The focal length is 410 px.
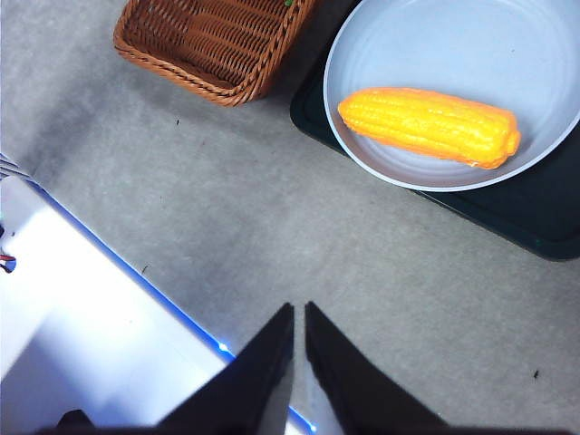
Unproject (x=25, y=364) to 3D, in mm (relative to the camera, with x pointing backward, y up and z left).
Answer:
(-428, -156, 284)

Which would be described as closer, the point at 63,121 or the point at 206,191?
the point at 206,191

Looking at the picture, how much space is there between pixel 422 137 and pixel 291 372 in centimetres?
23.5

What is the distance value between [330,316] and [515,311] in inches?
5.27

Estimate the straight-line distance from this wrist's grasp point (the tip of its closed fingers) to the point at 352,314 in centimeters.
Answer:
21.3

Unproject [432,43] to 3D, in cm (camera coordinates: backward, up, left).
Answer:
(-34.8, 14.6, -11.5)

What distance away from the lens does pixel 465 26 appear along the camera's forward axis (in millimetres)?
340

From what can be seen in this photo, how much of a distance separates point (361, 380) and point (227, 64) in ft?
1.30

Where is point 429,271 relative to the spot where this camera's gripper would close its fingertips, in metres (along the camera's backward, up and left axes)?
(-0.189, -0.013, -0.100)

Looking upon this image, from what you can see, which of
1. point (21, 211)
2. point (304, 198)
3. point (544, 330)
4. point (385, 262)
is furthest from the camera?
point (21, 211)

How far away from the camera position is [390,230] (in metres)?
0.33

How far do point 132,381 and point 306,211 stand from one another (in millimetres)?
224

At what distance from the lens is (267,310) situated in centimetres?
35.2

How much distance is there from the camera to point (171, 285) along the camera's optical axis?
15.46 inches

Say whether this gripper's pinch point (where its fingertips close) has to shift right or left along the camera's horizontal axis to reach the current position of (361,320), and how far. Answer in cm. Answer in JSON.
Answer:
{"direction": "right", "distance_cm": 4.9}

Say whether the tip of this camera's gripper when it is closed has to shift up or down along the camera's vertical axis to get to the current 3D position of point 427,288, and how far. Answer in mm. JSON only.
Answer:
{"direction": "down", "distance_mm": 25}

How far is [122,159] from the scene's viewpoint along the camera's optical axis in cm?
45.5

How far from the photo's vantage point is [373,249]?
332 millimetres

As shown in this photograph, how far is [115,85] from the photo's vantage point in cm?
48.6

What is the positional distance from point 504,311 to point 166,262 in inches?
11.69

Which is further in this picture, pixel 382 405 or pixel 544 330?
pixel 544 330

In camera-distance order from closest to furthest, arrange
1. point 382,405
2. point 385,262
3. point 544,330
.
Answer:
point 382,405 → point 544,330 → point 385,262

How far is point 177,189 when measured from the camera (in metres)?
0.42

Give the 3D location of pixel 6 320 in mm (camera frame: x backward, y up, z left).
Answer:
(-453, -115, 322)

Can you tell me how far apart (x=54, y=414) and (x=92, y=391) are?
0.05m

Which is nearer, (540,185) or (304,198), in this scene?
(540,185)

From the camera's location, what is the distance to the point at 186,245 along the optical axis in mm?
398
